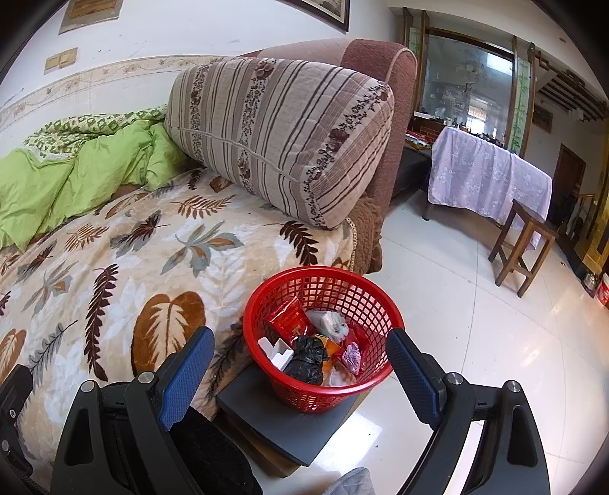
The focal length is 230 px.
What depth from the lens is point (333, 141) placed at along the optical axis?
0.352 meters

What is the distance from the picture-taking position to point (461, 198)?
1.385m

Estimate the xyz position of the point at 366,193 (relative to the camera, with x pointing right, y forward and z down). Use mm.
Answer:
(202, 675, -214)

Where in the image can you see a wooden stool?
(521, 243)

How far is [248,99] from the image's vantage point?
43.6cm

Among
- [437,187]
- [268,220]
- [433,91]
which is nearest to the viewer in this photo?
[268,220]

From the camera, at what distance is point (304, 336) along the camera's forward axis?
0.311 metres

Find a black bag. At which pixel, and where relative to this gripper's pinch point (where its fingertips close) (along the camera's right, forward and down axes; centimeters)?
(306,360), offset (0.7, 15.2, 8.8)

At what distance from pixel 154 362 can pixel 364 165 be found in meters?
0.448

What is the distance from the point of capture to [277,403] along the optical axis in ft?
1.148

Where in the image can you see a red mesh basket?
(323, 338)

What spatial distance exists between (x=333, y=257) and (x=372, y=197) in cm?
31.3

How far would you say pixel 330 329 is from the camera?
0.335 m

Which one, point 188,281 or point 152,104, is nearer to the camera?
point 188,281

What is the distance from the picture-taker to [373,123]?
0.330 m

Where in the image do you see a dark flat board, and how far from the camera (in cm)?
(290, 422), 32.5 cm

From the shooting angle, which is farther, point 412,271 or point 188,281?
point 412,271

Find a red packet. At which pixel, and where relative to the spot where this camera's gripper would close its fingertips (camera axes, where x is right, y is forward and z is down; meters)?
(290, 318), offset (-0.016, 0.210, 0.045)

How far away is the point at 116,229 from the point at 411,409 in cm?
93.2

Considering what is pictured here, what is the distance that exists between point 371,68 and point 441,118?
2.581 metres

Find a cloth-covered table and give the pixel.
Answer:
[491,179]

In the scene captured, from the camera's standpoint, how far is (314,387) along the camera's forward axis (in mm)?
211

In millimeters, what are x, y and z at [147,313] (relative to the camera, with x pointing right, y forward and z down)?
(-212, 268, 70)
